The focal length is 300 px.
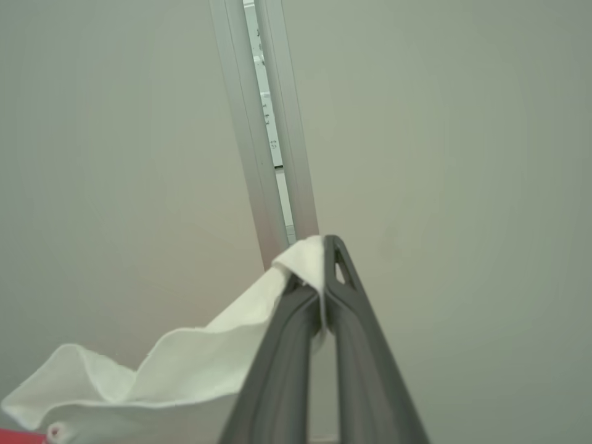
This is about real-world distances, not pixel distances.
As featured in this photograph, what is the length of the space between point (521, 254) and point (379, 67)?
1.001ft

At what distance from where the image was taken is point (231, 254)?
42.6 cm

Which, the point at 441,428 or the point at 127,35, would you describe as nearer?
the point at 127,35

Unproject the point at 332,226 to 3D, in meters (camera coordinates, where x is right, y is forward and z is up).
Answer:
(0.049, 0.408, -0.006)

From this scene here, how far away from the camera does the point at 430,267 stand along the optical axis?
401 millimetres

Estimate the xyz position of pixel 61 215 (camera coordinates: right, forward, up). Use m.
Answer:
(-0.334, 0.444, 0.009)

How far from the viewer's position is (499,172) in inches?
14.56

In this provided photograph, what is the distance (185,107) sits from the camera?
400 millimetres

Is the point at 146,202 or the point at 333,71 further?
the point at 146,202

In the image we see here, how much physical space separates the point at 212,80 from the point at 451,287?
0.417 metres

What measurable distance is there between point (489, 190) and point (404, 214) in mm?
113

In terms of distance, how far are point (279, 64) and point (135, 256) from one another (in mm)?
327

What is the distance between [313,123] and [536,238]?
0.328 meters

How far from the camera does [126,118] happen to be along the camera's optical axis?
410mm

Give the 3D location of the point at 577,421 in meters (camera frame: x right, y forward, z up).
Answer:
(0.417, 0.409, -0.297)

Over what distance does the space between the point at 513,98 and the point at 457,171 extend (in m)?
0.109

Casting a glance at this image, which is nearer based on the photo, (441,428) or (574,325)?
(574,325)

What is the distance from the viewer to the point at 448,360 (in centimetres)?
41.7

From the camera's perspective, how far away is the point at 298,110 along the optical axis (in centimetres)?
38.6

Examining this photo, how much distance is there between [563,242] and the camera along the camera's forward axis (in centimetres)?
37.4

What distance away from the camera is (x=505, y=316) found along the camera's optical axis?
1.305ft
